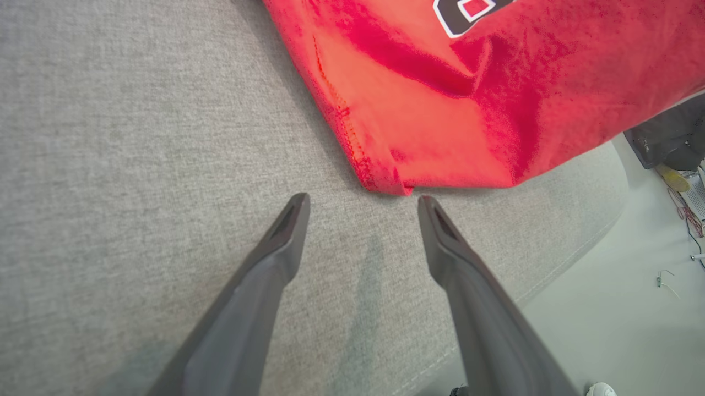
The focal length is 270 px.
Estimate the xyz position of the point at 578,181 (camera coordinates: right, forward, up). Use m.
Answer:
(0.249, 0.285, 0.007)

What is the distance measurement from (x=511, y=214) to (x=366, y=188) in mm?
132

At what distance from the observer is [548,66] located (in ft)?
0.470

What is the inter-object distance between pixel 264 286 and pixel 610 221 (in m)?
0.430

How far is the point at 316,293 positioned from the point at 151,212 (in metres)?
0.066

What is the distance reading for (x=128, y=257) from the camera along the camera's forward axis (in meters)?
0.081

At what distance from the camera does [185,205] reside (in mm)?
93

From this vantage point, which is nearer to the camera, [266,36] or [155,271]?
[155,271]

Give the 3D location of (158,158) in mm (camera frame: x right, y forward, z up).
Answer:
(-67, 93, 10)

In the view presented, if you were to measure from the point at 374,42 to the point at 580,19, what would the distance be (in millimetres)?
105

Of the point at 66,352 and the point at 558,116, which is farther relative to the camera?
the point at 558,116

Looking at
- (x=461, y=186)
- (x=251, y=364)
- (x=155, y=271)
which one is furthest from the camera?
(x=461, y=186)

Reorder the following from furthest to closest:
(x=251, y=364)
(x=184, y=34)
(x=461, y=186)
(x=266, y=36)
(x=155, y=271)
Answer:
(x=461, y=186), (x=266, y=36), (x=184, y=34), (x=155, y=271), (x=251, y=364)

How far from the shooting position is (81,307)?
73mm

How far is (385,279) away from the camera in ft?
0.419

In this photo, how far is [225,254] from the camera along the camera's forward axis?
95 mm

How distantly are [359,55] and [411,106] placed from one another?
0.040 metres

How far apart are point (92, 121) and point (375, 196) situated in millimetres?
113

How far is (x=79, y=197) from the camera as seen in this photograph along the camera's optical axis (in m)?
0.079

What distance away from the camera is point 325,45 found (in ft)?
0.428

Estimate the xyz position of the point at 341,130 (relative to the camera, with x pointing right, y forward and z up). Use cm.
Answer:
(-0.4, 12.2, 2.6)

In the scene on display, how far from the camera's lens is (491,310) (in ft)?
0.207

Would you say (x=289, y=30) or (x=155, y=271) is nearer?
(x=155, y=271)
